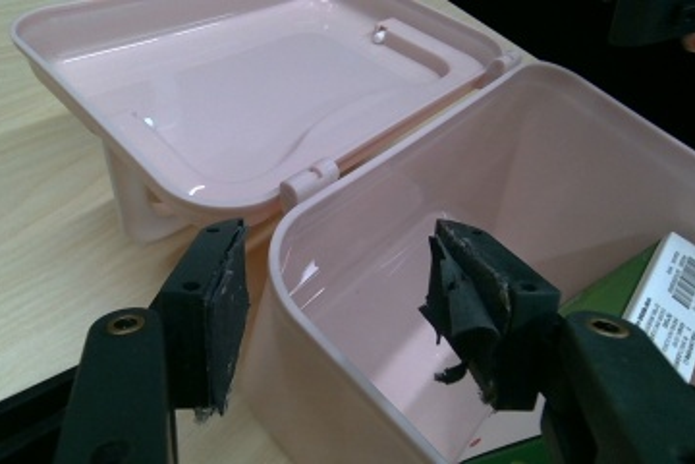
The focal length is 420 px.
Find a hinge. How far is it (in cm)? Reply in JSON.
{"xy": [311, 178], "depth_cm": 13.4}
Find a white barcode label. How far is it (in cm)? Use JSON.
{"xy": [682, 290], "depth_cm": 19.1}
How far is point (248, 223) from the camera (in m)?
0.146
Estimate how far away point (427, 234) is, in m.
0.305
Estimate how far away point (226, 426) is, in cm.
20.5
